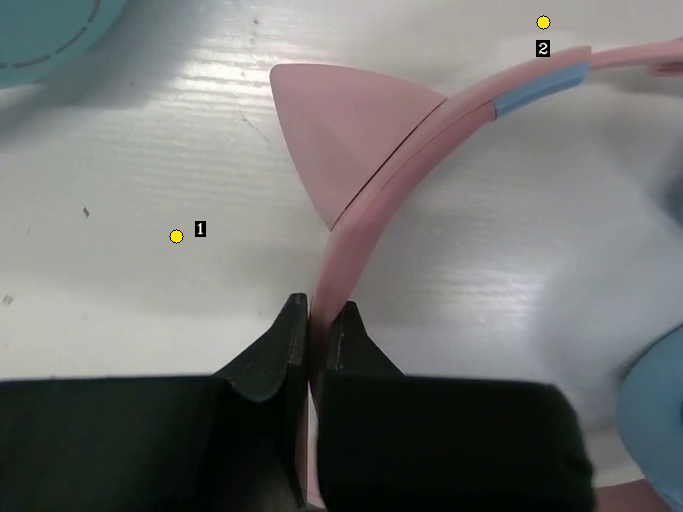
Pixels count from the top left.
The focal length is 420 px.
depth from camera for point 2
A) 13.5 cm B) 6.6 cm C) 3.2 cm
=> A
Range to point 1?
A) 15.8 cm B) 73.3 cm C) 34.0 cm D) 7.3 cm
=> A
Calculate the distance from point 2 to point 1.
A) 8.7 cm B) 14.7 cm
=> B
